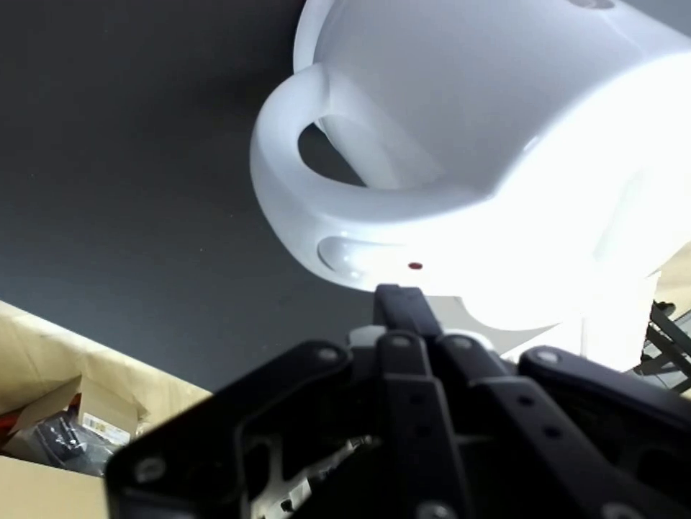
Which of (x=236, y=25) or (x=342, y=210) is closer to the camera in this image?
(x=342, y=210)

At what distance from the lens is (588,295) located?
0.779 feet

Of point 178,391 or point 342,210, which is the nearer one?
point 342,210

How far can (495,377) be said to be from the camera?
0.363 feet

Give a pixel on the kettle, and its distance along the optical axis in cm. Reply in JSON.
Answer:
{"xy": [419, 94], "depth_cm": 20.5}

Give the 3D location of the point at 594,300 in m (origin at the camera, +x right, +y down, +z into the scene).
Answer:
(0.110, 0.018, 0.243)

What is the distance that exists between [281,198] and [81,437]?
1.49m

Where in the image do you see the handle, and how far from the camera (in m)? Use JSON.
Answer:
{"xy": [289, 174], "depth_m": 0.195}

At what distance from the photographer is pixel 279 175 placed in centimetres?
19.4

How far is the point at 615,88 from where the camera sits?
0.535ft

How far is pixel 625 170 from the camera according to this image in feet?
0.61

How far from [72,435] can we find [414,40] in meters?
1.51

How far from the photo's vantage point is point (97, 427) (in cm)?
141.2

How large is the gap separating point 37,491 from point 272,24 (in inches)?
55.52

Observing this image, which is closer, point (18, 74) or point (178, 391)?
point (18, 74)

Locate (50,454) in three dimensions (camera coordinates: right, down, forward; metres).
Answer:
(-0.811, 0.537, 1.395)

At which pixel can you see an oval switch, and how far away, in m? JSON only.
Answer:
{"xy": [350, 257], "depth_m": 0.182}

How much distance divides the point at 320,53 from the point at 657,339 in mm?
1641

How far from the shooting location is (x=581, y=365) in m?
0.12

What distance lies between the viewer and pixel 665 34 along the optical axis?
180 millimetres
